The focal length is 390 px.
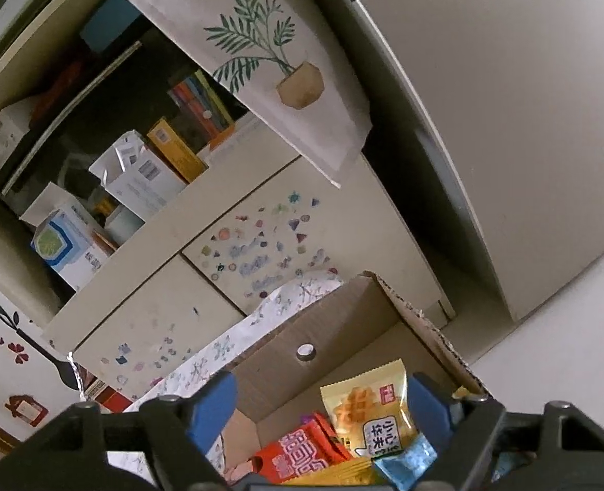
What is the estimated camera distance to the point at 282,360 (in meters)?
0.352

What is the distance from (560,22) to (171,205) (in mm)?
551

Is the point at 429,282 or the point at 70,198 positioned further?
the point at 429,282

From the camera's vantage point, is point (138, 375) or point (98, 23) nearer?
point (98, 23)

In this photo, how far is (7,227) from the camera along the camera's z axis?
1.708 feet

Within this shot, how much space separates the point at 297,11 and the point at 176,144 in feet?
0.729

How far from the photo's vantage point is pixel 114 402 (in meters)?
0.764

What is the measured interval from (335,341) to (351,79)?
0.347m

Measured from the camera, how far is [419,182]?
0.619 metres

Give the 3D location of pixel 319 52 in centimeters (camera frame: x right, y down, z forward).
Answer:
(1.8, -23.6, 42.9)

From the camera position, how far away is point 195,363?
535mm

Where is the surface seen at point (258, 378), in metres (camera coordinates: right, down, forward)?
(-0.043, 0.125, 0.352)

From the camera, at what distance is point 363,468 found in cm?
19.0

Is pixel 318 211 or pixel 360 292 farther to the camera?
pixel 318 211

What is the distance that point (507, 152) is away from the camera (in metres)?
0.415

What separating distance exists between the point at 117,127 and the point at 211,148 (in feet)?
0.543

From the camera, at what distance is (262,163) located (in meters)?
0.468
